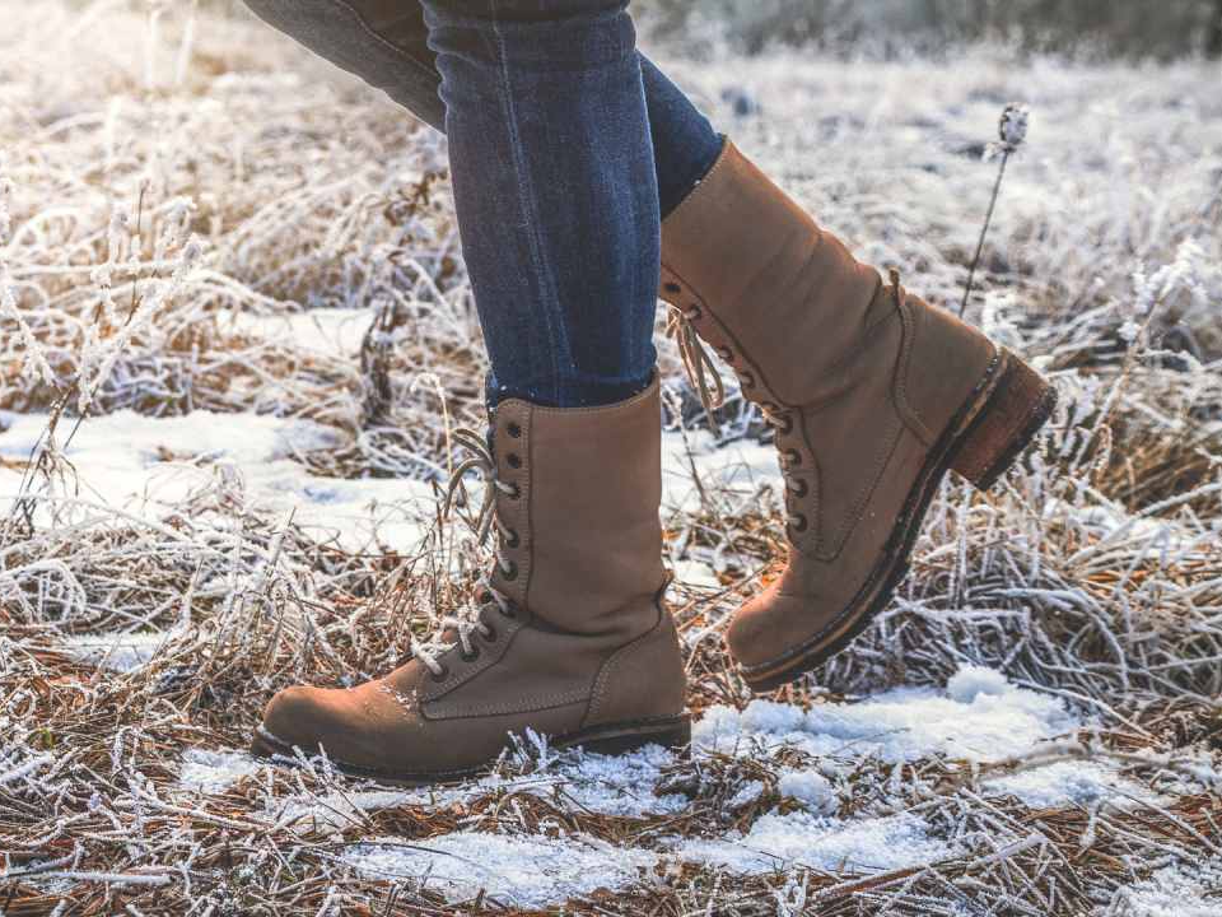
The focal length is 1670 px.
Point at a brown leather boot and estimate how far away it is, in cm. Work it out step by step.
Position in the image: (836, 406)
Edge pixels: (730, 143), (886, 603)
Apparent size = sqrt((886 - 730)**2 + (603 - 143)**2) = 486 px
Real size ~ 32.5 cm
Distance from the camera = focal length * real size / apparent size = 1670 * 32.5 / 486 = 111.7 cm
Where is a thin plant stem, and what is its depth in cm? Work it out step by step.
Position in the image: (984, 232)
Edge pixels: (961, 317), (1008, 150)
Apparent size = sqrt((1008 - 961)**2 + (317 - 150)**2) = 173 px
Real size ~ 13.4 cm
Distance from the camera = focal length * real size / apparent size = 1670 * 13.4 / 173 = 129.4 cm
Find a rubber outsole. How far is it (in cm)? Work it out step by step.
Position in the image: (572, 739)
Edge pixels: (252, 753), (689, 736)
Apparent size = sqrt((689 - 252)**2 + (753 - 736)**2) = 437 px
Real size ~ 28.4 cm
Distance from the camera = focal length * real size / apparent size = 1670 * 28.4 / 437 = 108.5 cm
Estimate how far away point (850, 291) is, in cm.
110.4
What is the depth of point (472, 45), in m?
0.95
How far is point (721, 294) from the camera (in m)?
1.09
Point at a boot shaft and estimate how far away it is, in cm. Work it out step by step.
Position in the image: (579, 515)
Edge pixels: (573, 410), (592, 636)
Apparent size = sqrt((592 - 573)**2 + (636 - 410)**2) = 227 px
Real size ~ 14.2 cm
Distance from the camera = focal length * real size / apparent size = 1670 * 14.2 / 227 = 104.5 cm
